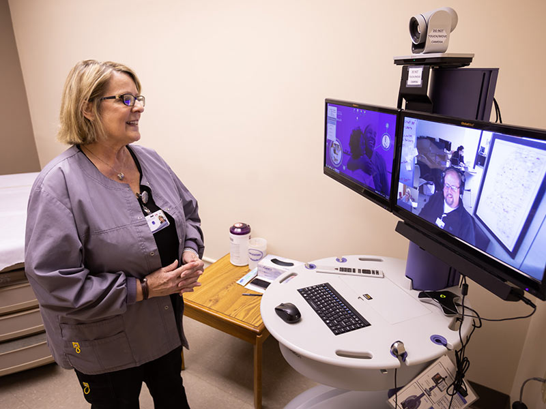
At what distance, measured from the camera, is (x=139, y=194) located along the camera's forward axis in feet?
4.35

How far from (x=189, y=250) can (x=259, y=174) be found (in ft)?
3.20

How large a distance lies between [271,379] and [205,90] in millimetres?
1826

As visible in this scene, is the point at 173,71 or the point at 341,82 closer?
the point at 341,82

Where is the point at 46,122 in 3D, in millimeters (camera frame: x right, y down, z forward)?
(-2187, -795, 3557)

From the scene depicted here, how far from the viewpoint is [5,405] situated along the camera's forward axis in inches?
75.8

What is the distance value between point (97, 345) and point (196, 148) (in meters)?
1.59

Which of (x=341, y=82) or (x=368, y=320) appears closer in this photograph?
(x=368, y=320)

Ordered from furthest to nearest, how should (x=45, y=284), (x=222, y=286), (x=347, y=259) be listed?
1. (x=222, y=286)
2. (x=347, y=259)
3. (x=45, y=284)

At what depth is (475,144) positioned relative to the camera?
3.43ft

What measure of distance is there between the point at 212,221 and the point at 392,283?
149 centimetres

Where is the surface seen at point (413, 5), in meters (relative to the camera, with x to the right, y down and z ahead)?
(0.64, -0.90, 1.66)

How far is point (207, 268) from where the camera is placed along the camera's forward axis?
7.65 ft

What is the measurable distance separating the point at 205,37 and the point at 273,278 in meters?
1.55

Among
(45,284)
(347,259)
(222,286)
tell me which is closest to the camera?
(45,284)

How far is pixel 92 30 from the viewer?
282 cm

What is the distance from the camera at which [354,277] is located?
158cm

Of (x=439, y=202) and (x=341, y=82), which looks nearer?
(x=439, y=202)

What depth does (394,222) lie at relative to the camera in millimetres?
1943

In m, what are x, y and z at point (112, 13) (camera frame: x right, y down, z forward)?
(-1.16, -1.38, 2.64)

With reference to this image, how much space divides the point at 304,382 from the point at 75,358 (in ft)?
4.25

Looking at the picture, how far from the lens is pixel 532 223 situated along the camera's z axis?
0.92m

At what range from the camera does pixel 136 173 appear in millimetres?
1382
